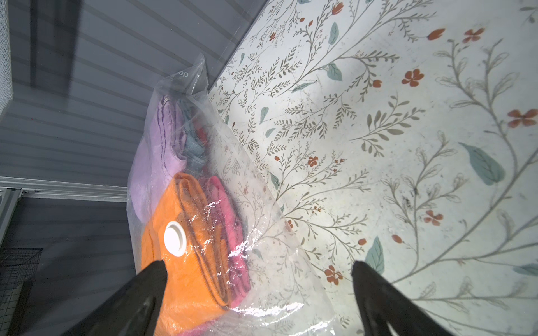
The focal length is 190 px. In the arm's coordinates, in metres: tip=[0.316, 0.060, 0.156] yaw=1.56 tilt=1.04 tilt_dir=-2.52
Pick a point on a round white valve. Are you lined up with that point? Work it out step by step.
Round white valve: pixel (174, 232)
Going straight down, the gripper lands at: (364, 251)
Error right in the image ≈ -0.263 m
Error up in the image ≈ 0.013 m
Image right, in the arm's axes = (cos(yaw), sin(yaw)) = (cos(1.56), sin(1.56)) = (0.011, 1.000)
Image up, in the arm's axes = (-sin(yaw), cos(yaw)) = (-1.000, 0.011)
Move = error right * image right + error up * image up = -0.263 * (0.011, 1.000) + 0.013 * (-1.000, 0.011) = (-0.016, -0.263) m
New position = tip + move = (0.316, 0.060) + (-0.016, -0.263) = (0.300, -0.203) m
Distance to move = sqrt((-0.016)^2 + (-0.263)^2) = 0.263 m
Lined up (within 0.02 m)? 0.263 >= 0.02, so no
